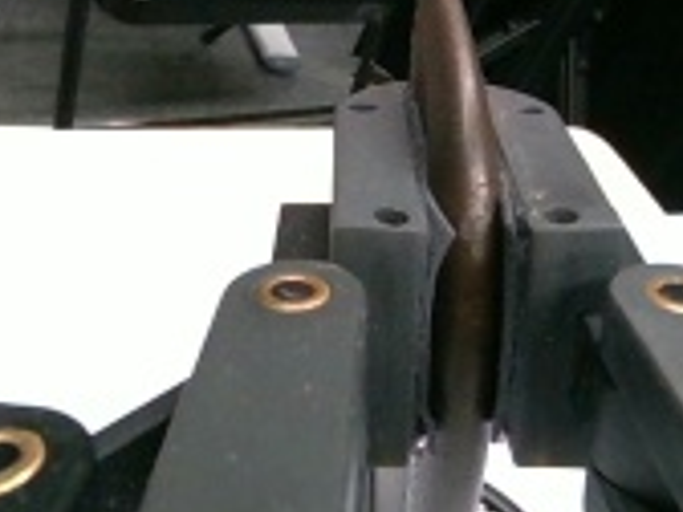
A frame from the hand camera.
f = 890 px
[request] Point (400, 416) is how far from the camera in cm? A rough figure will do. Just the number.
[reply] 9
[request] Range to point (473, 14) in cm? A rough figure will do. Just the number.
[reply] 142
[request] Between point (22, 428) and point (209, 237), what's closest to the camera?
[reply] point (22, 428)
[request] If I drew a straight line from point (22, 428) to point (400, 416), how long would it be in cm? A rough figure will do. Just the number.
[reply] 4
